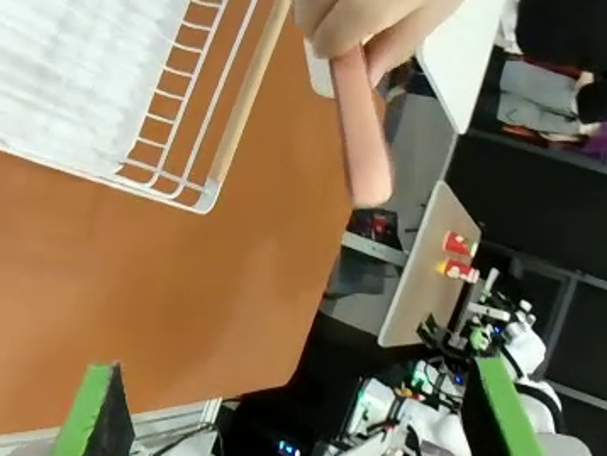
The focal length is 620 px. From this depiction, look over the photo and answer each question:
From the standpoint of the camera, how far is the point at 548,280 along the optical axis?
4.51 metres

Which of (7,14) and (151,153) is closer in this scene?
(7,14)

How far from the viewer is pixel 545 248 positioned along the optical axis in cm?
454.5

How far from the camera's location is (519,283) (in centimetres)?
461.6

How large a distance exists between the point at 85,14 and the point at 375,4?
1.157 ft

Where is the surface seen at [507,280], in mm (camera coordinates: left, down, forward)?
(-1612, 421, 4671)

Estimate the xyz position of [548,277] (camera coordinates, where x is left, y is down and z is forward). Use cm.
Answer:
(-190.1, 39.0, 451.7)

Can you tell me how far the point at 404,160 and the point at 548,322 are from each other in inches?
69.69

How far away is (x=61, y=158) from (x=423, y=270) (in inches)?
69.24

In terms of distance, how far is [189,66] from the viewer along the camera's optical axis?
2.111 ft

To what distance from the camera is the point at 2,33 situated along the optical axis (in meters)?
0.43

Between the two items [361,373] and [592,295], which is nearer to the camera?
[361,373]

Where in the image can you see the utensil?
(361, 139)

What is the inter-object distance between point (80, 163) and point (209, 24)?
21.8 cm

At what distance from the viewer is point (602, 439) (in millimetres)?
4232

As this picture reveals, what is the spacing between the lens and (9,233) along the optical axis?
0.50 meters

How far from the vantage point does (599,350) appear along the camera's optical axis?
4.29m

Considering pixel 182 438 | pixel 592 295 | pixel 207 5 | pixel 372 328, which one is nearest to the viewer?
pixel 207 5
